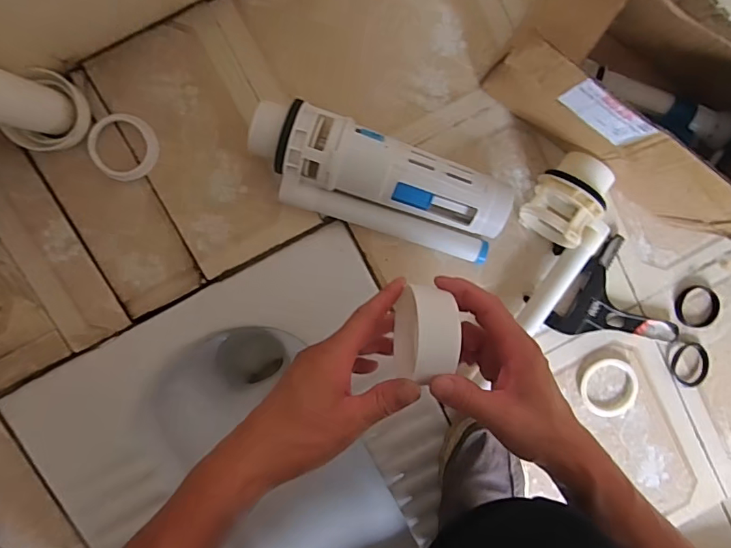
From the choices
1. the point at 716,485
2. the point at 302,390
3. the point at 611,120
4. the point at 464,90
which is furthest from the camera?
the point at 716,485

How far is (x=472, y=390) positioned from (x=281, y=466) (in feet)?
0.46

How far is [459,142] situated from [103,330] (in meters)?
0.46

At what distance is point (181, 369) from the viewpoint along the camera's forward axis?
66.3cm

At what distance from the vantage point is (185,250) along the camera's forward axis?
575 millimetres

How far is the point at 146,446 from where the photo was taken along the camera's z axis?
641 millimetres

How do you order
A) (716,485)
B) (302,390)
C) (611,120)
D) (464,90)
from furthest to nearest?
(716,485) → (464,90) → (611,120) → (302,390)

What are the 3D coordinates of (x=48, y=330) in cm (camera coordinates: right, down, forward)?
(-35.4, 6.3, 58.3)

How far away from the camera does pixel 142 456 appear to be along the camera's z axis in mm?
637

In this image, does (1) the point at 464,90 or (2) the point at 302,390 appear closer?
(2) the point at 302,390

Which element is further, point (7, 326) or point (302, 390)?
point (7, 326)

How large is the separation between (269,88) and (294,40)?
0.198 feet

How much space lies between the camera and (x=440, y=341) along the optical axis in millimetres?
341

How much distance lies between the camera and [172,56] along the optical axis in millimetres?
553

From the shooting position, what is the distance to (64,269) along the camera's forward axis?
57.3 cm

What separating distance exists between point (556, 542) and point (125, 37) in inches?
24.20

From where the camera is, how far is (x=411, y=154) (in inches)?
19.93

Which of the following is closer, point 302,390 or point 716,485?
point 302,390

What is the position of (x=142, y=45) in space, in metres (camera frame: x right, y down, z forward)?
(-0.241, -0.252, 0.552)

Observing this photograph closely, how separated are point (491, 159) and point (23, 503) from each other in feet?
2.22

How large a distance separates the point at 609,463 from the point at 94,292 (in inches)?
21.67

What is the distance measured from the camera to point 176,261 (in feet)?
1.89

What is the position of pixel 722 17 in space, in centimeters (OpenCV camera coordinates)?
(31.4, -22.5, 39.8)
